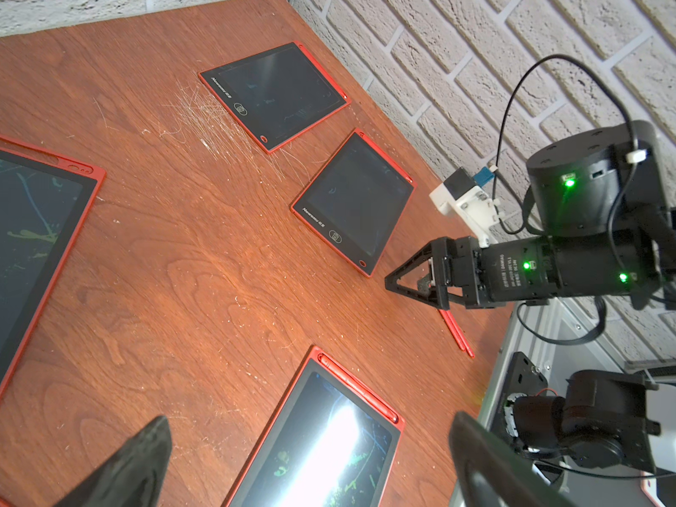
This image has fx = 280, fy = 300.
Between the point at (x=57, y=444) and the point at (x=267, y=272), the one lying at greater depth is the point at (x=267, y=272).
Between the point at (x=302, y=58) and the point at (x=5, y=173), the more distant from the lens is the point at (x=302, y=58).
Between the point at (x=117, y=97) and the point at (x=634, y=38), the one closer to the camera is the point at (x=117, y=97).
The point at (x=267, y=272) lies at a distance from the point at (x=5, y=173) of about 0.260 m.
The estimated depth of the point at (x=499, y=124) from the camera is 0.496 m.
